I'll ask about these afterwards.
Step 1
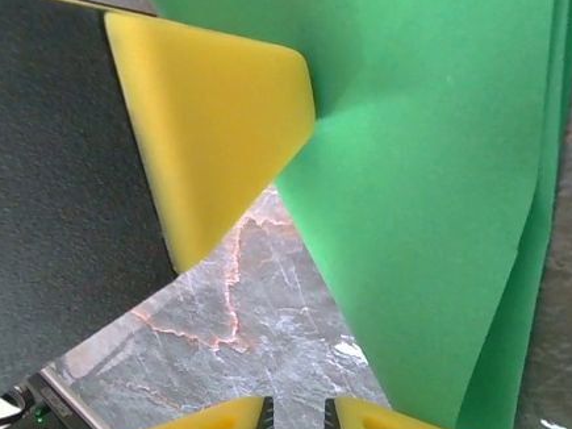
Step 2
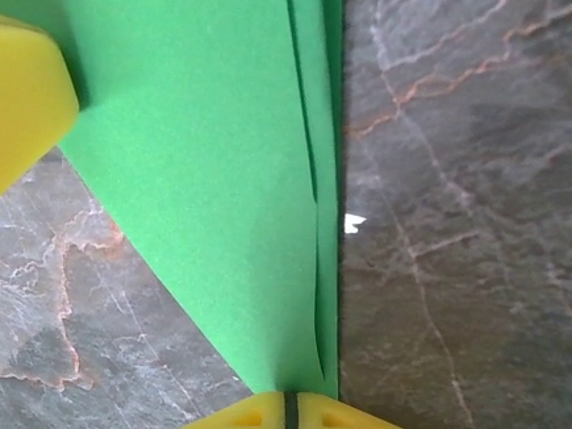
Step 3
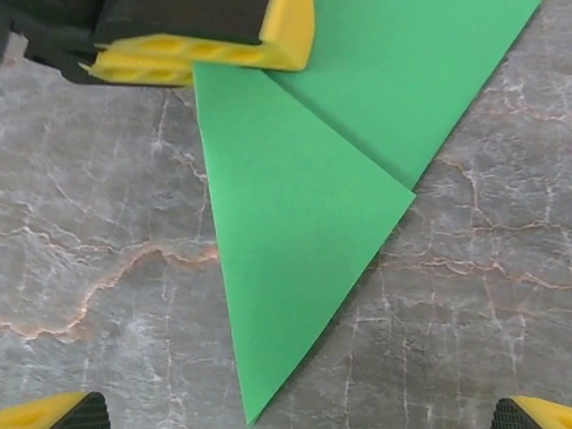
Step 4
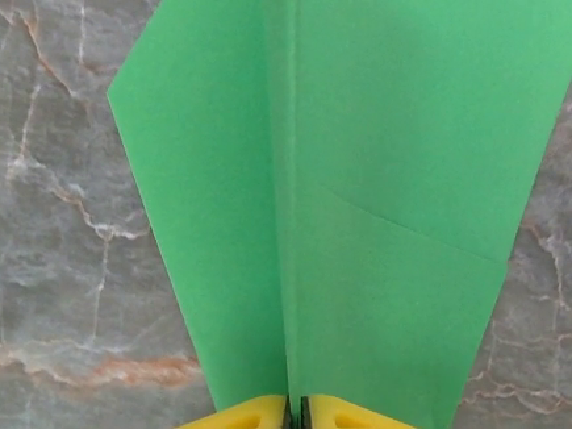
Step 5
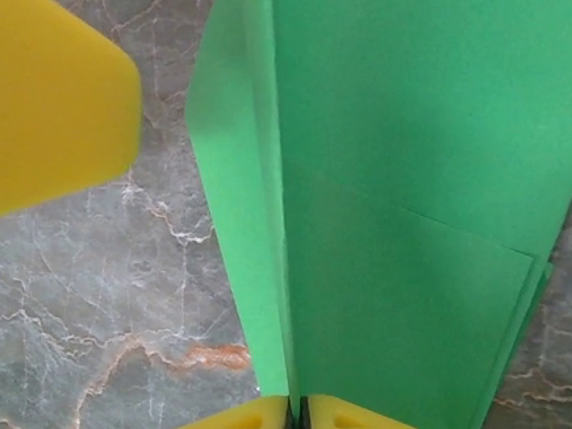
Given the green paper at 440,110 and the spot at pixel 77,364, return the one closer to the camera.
the green paper at 440,110
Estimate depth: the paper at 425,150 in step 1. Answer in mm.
approx. 81 millimeters
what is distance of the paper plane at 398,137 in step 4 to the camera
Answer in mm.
approx. 109 millimeters
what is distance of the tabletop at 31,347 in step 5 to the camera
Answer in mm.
approx. 165 millimeters
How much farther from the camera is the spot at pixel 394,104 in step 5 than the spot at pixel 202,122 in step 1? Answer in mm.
28 millimeters
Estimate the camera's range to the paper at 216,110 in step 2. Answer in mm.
approx. 74 millimeters
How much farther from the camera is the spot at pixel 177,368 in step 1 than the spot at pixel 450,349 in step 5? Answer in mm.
102 millimeters
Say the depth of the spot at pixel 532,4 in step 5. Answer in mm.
approx. 86 millimeters
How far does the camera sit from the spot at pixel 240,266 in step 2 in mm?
approx. 84 millimeters
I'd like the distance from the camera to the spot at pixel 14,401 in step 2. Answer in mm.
approx. 172 millimeters
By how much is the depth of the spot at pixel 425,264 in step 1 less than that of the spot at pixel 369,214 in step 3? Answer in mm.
83 millimeters
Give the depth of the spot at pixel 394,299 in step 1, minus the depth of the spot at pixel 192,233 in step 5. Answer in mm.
-35 millimeters
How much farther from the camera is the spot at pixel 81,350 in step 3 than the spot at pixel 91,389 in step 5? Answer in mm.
40 millimeters
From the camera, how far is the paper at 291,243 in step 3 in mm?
approx. 165 millimeters
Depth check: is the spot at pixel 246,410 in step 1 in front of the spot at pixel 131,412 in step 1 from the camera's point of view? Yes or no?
yes
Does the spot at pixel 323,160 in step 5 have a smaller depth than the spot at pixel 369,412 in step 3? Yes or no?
yes
